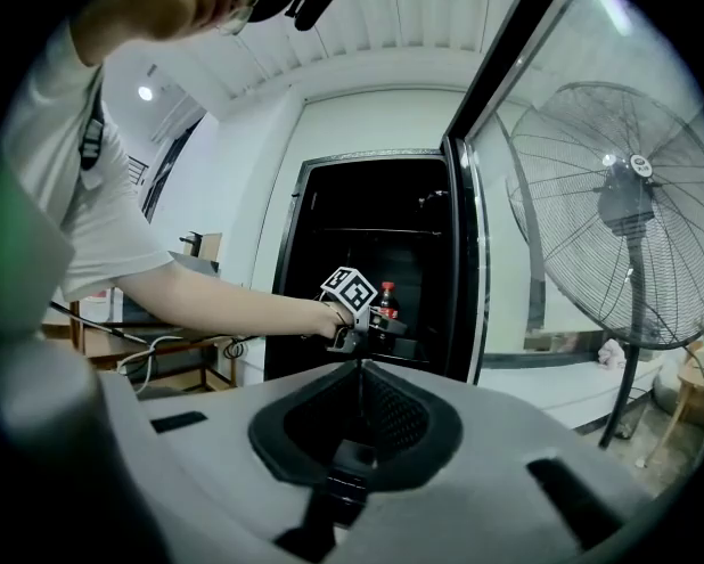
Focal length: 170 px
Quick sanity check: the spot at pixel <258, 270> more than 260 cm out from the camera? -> No
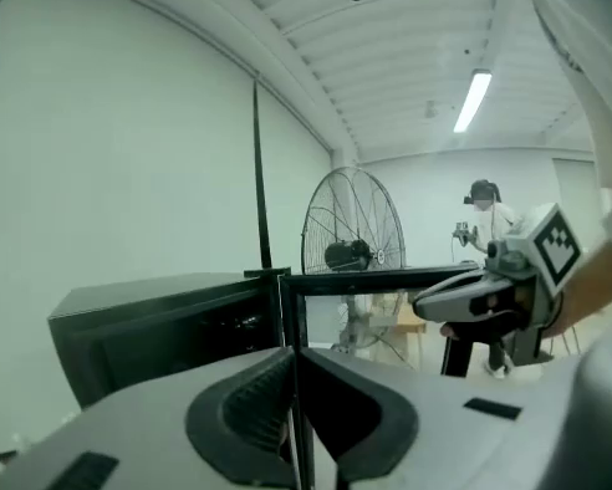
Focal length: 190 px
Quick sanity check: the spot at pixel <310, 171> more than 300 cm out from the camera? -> No
